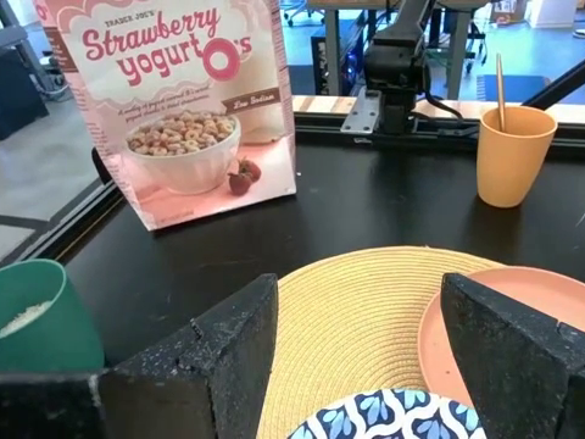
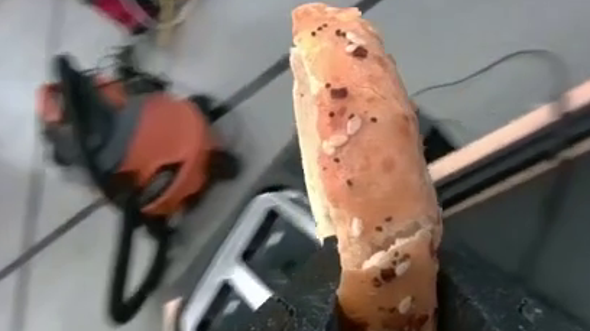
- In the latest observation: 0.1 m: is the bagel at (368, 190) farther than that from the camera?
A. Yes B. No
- B
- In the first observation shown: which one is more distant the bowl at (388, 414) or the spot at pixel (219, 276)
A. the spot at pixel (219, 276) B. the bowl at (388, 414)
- A
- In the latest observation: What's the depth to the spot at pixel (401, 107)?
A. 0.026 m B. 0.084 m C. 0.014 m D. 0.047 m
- B
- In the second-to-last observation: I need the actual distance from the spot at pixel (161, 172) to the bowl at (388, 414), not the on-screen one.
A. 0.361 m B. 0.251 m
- A
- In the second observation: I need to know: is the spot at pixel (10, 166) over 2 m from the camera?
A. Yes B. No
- A
